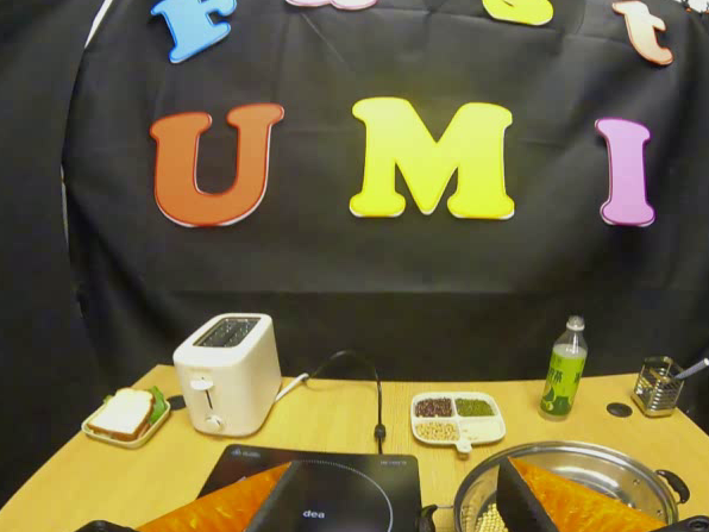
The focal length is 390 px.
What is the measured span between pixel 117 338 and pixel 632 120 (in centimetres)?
135.1

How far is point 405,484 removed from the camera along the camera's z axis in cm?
37.2

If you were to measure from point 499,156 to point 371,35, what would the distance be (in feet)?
1.345

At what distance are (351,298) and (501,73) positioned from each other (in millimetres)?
633

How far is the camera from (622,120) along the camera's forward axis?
637 mm

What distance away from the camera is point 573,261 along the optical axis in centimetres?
72.4

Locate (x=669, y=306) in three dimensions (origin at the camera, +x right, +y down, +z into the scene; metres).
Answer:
(0.765, 0.091, 0.695)

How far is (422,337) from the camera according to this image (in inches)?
30.68

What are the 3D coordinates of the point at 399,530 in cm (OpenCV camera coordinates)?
(3.4, 30.1, 29.6)

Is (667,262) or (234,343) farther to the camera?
(667,262)

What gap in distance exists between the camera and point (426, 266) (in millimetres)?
761

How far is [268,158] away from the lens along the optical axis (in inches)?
29.40

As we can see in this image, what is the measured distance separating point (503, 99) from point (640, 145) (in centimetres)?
34.1

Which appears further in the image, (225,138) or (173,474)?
(225,138)

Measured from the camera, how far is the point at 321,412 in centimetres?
61.1

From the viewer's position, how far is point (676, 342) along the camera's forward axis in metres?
0.702

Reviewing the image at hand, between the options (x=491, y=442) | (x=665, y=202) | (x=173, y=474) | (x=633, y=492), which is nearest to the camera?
(x=633, y=492)
